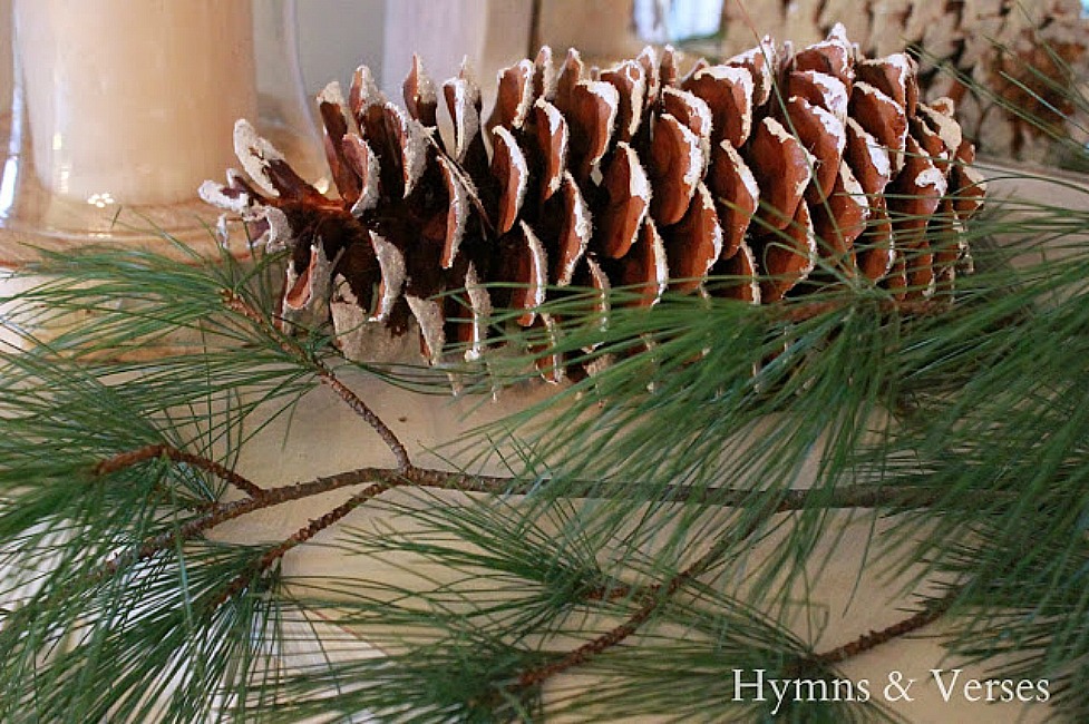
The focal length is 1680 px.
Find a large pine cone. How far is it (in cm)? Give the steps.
Pixel: (613, 189)
Opposite edges: (212, 201), (970, 156)
Apparent size = sqrt((970 - 212)**2 + (201 - 156)**2) = 759 px
Physical size ~ 27.0 cm
Depth = focal length * physical size / apparent size = 1680 * 27.0 / 759 = 59.8 cm
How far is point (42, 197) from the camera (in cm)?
65.9
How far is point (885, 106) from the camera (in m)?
0.611
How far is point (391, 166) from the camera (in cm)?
60.4
